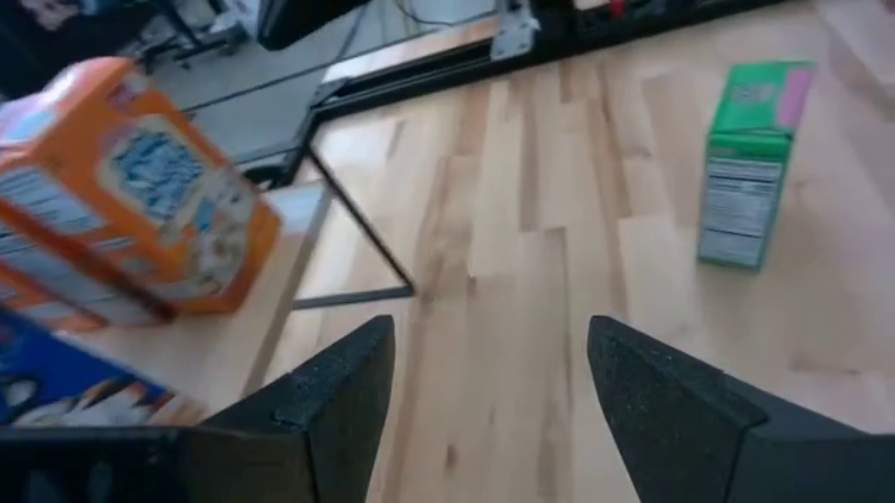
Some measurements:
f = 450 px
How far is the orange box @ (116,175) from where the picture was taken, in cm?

20.2 centimeters.

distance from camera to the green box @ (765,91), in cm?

25.6 centimeters.

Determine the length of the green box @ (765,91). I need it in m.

0.131 meters.

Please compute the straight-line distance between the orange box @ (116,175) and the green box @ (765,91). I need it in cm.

33.9 centimeters.

